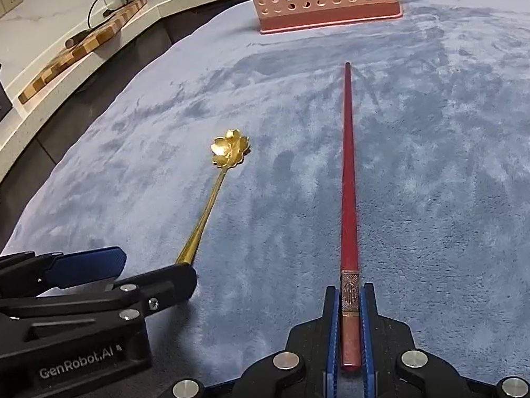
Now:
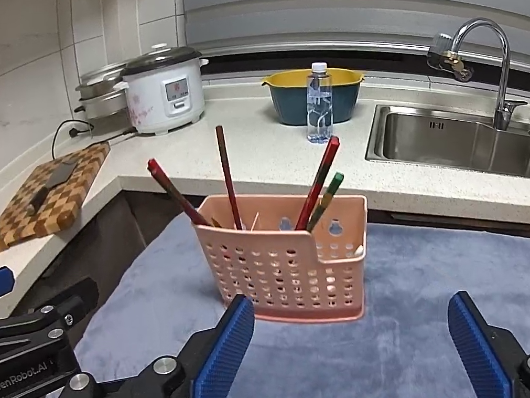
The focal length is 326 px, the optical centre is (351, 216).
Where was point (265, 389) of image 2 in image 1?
[296, 58]
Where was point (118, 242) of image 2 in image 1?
hidden
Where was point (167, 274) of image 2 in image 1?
[205, 35]
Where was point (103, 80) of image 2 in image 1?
out of view
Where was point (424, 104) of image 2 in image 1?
out of view
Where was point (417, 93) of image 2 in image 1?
out of view
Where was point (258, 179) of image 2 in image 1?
out of view
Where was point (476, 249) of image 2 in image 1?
out of view
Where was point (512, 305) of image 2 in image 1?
out of view
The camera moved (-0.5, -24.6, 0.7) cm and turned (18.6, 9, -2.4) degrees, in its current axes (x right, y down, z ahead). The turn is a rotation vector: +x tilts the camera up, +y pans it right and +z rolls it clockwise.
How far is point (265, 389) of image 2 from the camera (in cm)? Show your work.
Same point in image 1: (296, 58)
Lens distortion: too large to triangulate
Depth ≈ 30.7 cm
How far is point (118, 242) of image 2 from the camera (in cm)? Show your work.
Same point in image 1: hidden, so can't triangulate
Depth ≈ 64.1 cm
